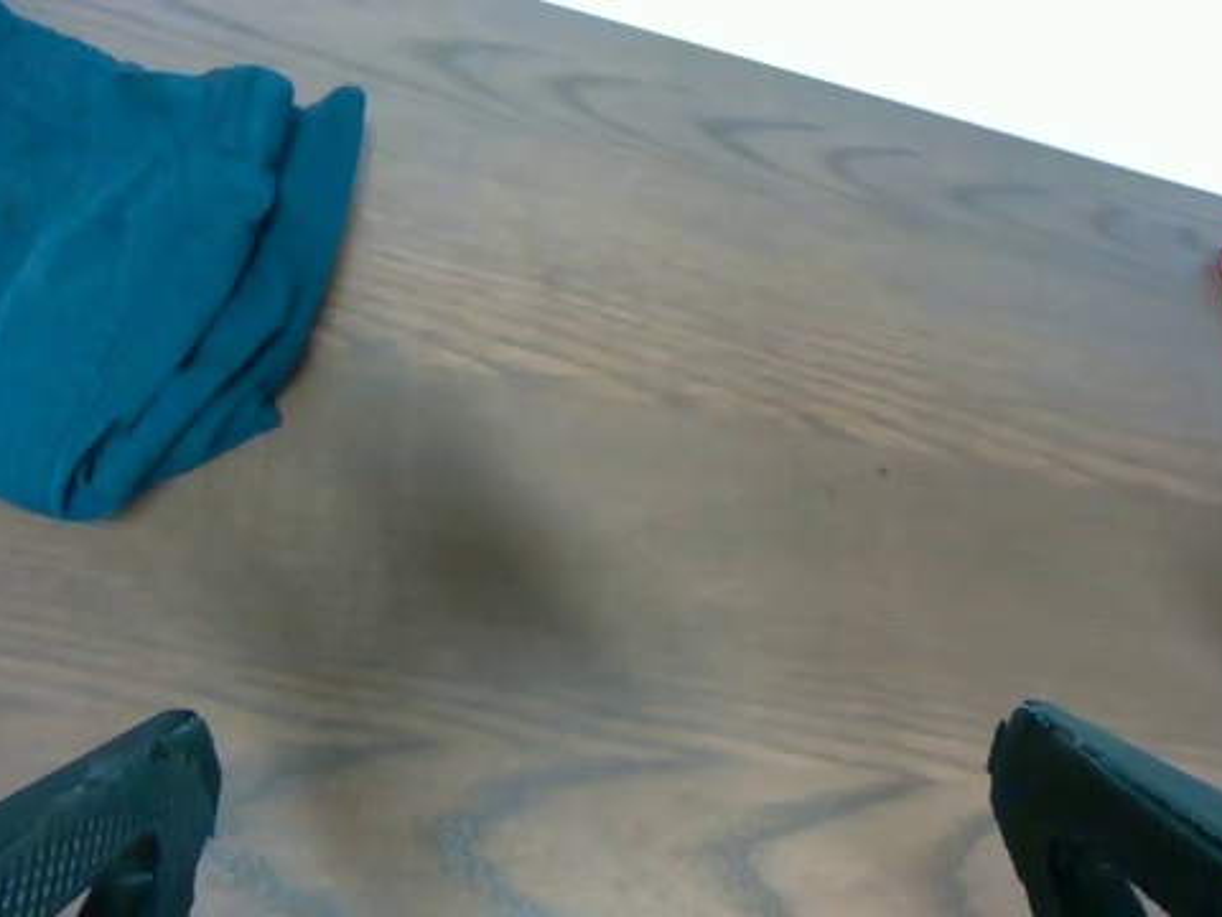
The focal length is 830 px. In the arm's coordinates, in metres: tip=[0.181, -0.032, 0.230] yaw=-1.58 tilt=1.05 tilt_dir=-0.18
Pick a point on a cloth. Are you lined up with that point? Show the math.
Cloth: pixel (67, 212)
Where the gripper would land, going straight down: (404, 909)
Error right in the picture ≈ -0.186 m
Error up in the picture ≈ 0.262 m
Picture right, in the arm's axes = (cos(yaw), sin(yaw)) = (cos(-1.58), sin(-1.58)) = (-0.009, -1.000)
Picture up, in the arm's axes = (-sin(yaw), cos(yaw)) = (1.000, -0.009)
Move = error right × picture right + error up × picture up = -0.186 × (-0.009, -1.000) + 0.262 × (1.000, -0.009) = (0.264, 0.184) m
New position = tip + move = (0.181, -0.032) + (0.264, 0.184) = (0.445, 0.152) m
Distance to move = √(0.264² + 0.184²) = 0.322 m
Lined up (within 0.02 m)? 0.322 ≥ 0.02, so no
